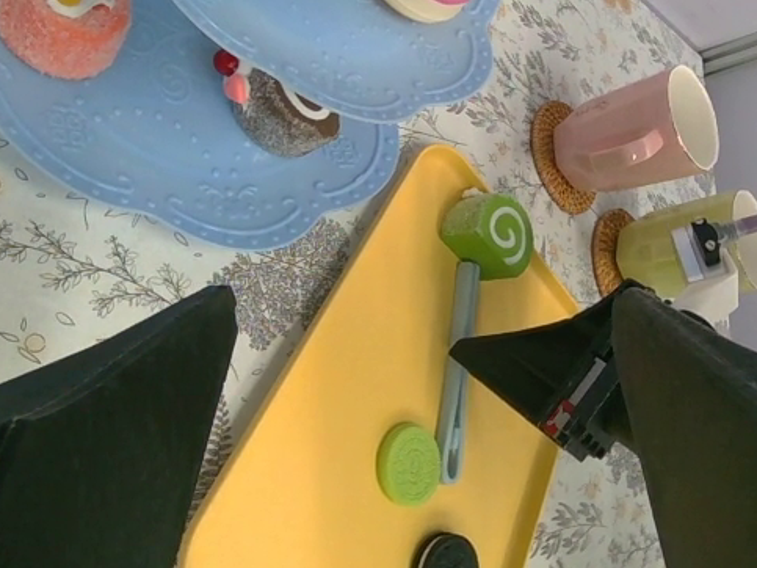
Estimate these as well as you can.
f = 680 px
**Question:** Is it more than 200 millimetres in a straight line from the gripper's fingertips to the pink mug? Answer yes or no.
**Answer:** yes

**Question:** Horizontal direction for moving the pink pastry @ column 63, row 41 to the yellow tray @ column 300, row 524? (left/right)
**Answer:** right

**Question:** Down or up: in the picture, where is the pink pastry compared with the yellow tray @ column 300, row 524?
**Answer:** up

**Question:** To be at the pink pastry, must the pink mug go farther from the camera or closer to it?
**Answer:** closer

